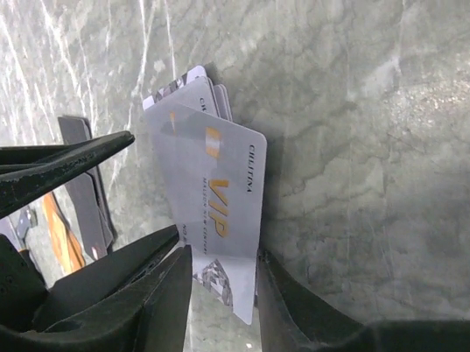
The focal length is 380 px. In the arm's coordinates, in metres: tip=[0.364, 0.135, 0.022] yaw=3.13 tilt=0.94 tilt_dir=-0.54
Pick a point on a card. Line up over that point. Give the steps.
Card: at (211, 152)
Where the gripper would land: (244, 246)
Error right in the picture ≈ -0.017 m
Error up in the picture ≈ 0.036 m
Picture right, in the arm's axes = (cos(yaw), sin(yaw)) = (cos(3.13), sin(3.13)) = (-1.000, 0.012)
Picture up, in the arm's axes = (-sin(yaw), cos(yaw)) = (-0.012, -1.000)
Move = error right * picture right + error up * picture up = -0.017 * (-1.000, 0.012) + 0.036 * (-0.012, -1.000) = (0.017, -0.036) m
New position = tip + move = (0.364, 0.135) + (0.017, -0.036) = (0.381, 0.099) m
Distance to move = sqrt(0.017^2 + (-0.036)^2) = 0.040 m
Lined up before the move (within 0.02 m)? 0.040 >= 0.02, so no
